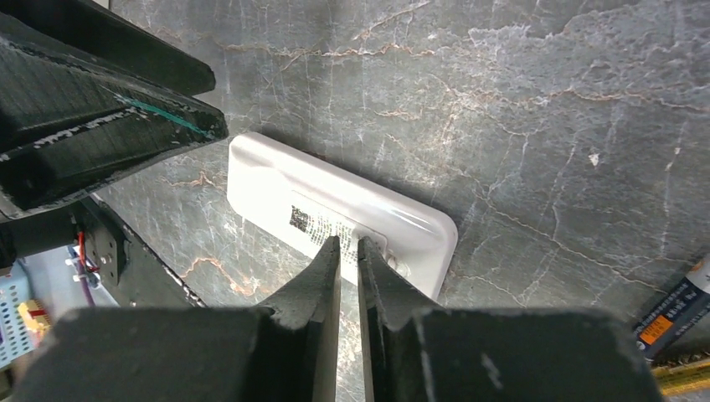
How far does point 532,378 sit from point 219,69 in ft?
0.741

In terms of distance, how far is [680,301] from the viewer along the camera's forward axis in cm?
10.7

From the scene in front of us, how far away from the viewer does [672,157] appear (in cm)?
10.7

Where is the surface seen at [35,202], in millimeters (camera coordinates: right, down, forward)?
(-119, 0, 135)

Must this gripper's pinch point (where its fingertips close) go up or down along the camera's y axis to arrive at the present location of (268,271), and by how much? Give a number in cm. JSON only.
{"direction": "down", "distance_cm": 2.8}

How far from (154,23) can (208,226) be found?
14.1 centimetres

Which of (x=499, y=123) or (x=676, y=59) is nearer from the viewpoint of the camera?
(x=676, y=59)

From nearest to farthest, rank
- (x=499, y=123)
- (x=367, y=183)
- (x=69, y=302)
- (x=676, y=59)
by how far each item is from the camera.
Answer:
(x=676, y=59) < (x=499, y=123) < (x=367, y=183) < (x=69, y=302)

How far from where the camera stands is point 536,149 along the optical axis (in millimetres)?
127

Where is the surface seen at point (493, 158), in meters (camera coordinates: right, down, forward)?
(0.053, -0.016, 0.136)

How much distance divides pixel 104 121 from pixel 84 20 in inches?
2.53

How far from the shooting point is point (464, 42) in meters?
0.132

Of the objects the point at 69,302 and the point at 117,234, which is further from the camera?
the point at 69,302

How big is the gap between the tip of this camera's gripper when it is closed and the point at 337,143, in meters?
0.053

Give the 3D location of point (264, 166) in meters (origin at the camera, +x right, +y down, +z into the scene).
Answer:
(-0.044, -0.018, 0.183)

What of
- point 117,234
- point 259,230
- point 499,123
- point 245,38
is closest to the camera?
point 499,123

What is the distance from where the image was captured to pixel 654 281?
0.117 metres

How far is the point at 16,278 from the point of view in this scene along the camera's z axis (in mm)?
627

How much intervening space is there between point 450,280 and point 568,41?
10.0 cm

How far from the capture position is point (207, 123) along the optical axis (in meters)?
0.153

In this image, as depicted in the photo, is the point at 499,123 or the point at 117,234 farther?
the point at 117,234

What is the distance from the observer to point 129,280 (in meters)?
0.364

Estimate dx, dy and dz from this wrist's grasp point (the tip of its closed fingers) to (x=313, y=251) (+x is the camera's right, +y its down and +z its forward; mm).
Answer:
(-17, 7, 24)

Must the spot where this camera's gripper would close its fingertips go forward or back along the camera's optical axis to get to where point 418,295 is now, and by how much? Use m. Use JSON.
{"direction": "back", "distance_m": 0.062}

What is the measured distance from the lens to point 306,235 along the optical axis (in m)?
0.174

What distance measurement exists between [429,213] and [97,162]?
134 millimetres

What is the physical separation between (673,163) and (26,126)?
21.2 cm
